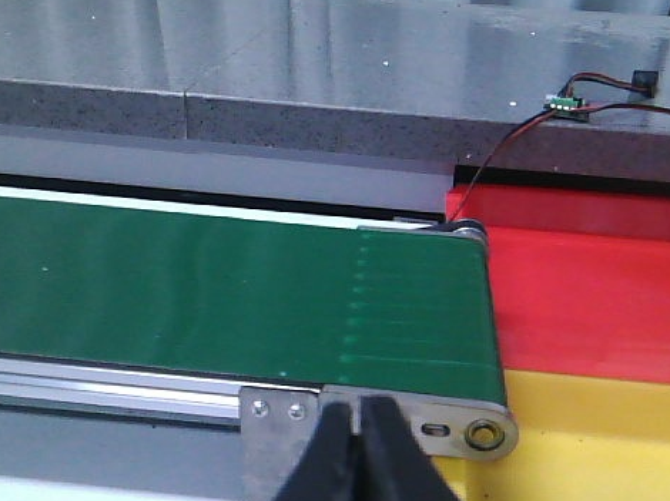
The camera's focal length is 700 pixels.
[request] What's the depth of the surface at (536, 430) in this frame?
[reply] About 14.4 in.
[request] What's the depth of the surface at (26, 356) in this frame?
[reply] About 11.9 in.
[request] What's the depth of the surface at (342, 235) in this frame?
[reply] About 16.2 in.
